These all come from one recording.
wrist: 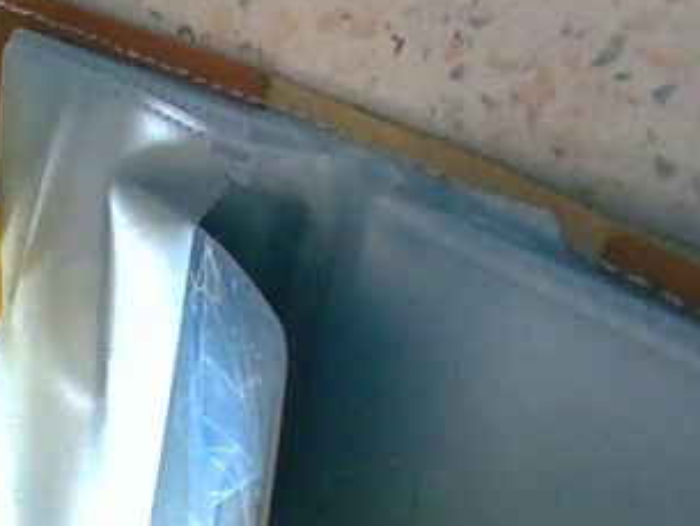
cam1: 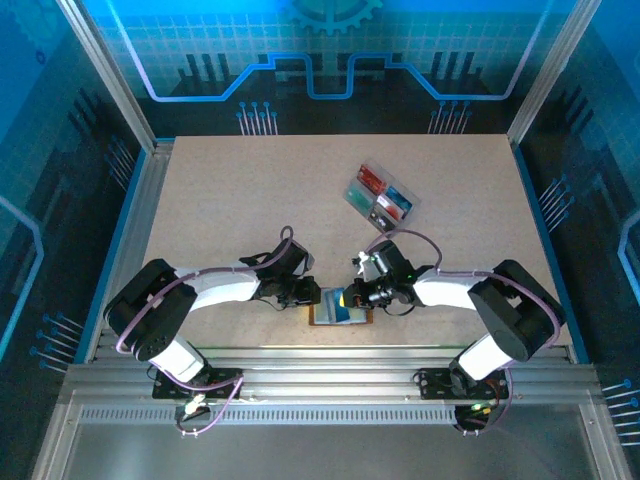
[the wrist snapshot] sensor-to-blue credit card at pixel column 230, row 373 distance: 92 millimetres
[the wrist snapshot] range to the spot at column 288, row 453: 97 millimetres
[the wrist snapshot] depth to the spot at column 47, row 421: 126 millimetres
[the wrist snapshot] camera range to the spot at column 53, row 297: 122 millimetres
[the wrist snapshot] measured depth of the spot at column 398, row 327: 86 millimetres
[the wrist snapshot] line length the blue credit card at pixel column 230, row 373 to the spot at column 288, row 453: 12 millimetres
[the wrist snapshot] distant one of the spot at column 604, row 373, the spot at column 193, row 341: the spot at column 193, row 341
